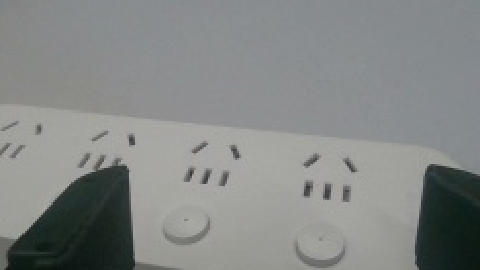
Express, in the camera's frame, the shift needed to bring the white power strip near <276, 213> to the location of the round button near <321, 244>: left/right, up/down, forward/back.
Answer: 0.012 meters right, 0.008 meters down and 0.010 meters back
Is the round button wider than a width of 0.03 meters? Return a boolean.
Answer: false
